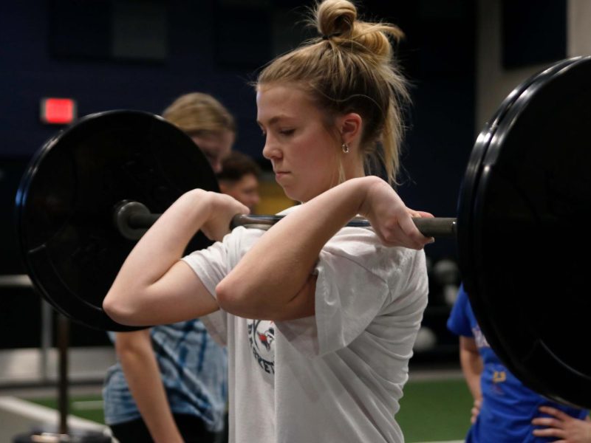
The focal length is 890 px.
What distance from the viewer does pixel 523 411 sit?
2.29 m

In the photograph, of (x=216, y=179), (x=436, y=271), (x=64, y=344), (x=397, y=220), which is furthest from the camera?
(x=436, y=271)

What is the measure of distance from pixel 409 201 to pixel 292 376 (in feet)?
25.9

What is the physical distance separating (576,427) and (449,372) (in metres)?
6.35

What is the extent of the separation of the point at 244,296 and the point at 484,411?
1359 millimetres

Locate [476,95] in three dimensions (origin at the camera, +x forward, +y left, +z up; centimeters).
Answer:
(930, -189, 132)

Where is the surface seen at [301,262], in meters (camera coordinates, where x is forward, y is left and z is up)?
(1.30, -0.01, -0.06)

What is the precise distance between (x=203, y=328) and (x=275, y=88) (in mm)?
995

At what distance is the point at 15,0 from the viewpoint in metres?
7.55

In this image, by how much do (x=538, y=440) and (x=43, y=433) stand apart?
2.03m

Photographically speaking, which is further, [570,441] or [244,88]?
[244,88]

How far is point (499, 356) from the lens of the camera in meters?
1.15

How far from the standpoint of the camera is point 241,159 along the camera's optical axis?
312cm

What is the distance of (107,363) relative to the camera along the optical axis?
7.69 m

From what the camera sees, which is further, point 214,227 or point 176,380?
point 176,380

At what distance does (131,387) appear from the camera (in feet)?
7.08

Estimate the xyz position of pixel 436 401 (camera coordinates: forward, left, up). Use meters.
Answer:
(6.93, -1.11, -1.41)

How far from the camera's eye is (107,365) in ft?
25.2

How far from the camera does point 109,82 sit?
26.0 ft

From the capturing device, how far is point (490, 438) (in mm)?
2389

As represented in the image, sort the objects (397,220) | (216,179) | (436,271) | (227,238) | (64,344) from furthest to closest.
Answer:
(436,271), (64,344), (216,179), (227,238), (397,220)

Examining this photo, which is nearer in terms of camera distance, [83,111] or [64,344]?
[64,344]

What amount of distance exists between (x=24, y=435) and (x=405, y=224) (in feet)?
8.85
